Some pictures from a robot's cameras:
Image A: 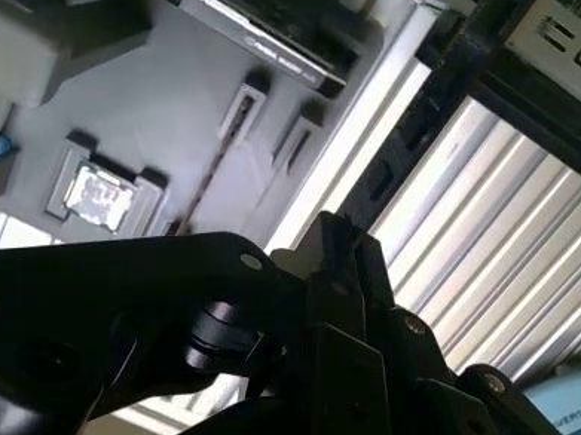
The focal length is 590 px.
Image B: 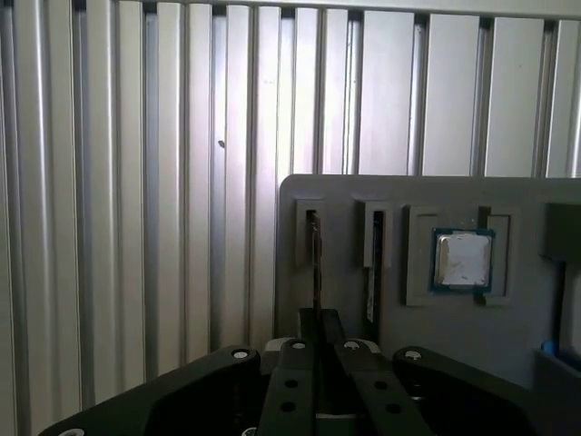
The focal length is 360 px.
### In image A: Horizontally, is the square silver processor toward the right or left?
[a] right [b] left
[b] left

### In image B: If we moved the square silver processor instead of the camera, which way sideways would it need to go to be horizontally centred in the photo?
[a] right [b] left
[b] left

